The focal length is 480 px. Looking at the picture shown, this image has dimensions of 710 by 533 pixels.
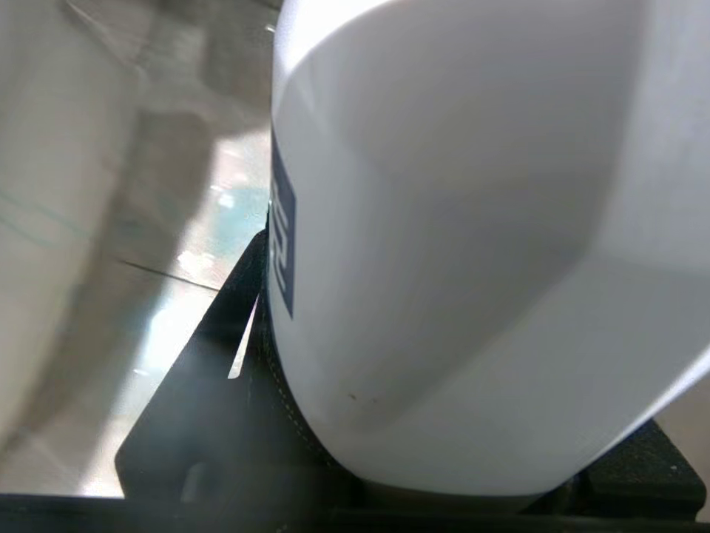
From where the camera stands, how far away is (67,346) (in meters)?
0.501

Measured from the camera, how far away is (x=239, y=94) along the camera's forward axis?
2.025ft

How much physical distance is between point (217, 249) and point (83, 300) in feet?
0.512

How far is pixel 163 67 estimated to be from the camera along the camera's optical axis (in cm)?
61.7

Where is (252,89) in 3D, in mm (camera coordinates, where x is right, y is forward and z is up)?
(-134, 618, 230)

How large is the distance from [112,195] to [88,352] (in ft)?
0.601

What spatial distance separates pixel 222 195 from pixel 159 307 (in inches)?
6.10

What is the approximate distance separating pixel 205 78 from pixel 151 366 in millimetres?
376

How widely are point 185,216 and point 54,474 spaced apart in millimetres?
302

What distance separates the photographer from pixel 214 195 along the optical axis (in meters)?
0.582

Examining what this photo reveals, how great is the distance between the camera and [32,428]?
46.4 cm

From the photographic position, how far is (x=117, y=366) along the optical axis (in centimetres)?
50.6

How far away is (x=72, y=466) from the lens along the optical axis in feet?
1.494

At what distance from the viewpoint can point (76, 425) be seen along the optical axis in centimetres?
47.5

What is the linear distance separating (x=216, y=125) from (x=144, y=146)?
93 millimetres

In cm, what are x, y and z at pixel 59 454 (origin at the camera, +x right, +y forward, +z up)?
(-29.3, 45.9, -18.7)

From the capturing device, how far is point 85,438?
0.471 metres

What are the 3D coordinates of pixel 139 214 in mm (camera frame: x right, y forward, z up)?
(-258, 560, 62)
